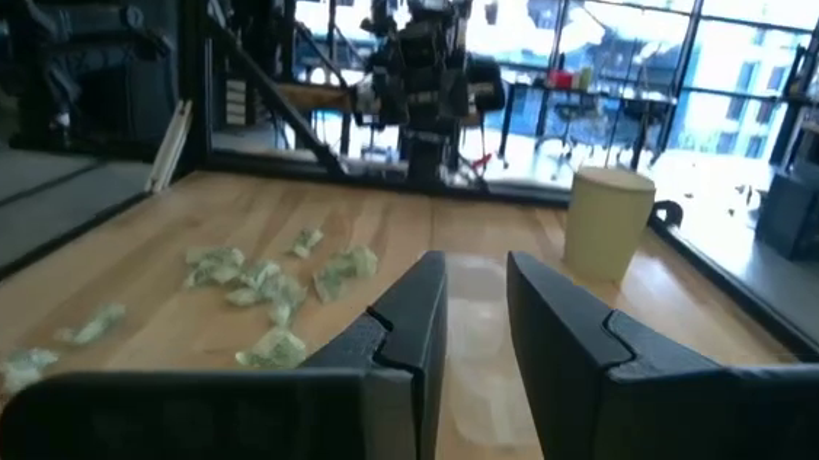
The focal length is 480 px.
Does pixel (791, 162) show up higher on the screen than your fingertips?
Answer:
Yes.
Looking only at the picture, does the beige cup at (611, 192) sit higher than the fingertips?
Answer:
Yes.
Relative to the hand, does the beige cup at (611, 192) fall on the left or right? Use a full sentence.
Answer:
Aligning the TCP with the beige cup at (611, 192) requires a shift to the right.
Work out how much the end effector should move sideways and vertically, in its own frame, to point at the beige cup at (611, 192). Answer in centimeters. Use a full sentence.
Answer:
The alignment correction needed for the beige cup at (611, 192) in gripper coordinates is 17 centimeters to the right and 12 centimeters down.
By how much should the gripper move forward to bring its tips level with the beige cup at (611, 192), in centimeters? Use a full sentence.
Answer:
The forward distance from the fingertips along the tool axis to the beige cup at (611, 192) is 39 centimeters.
